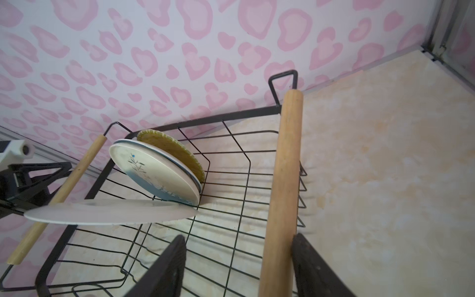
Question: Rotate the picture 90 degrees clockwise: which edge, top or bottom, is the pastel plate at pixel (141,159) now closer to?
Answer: top

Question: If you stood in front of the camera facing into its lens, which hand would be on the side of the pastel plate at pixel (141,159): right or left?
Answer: right

